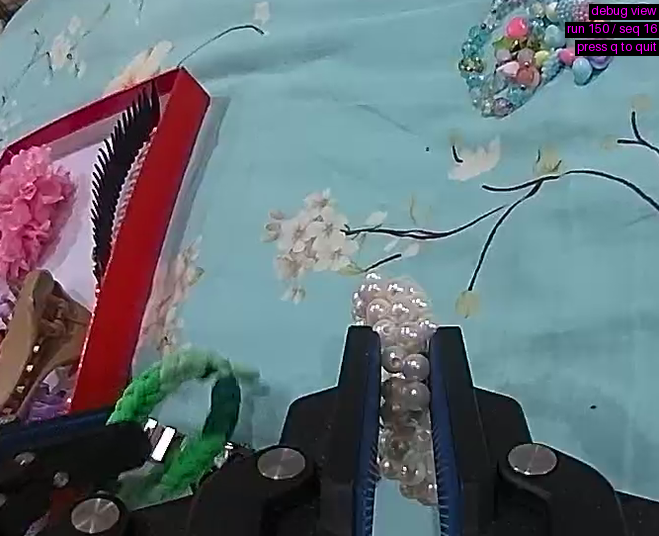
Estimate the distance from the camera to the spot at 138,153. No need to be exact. 322 mm.
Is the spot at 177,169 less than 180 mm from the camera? Nope.
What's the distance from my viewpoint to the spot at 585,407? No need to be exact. 159 mm.
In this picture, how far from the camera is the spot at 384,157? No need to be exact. 267 mm.
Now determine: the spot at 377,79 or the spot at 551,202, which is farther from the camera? The spot at 377,79.
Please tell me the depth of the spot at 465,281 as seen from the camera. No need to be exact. 212 mm.
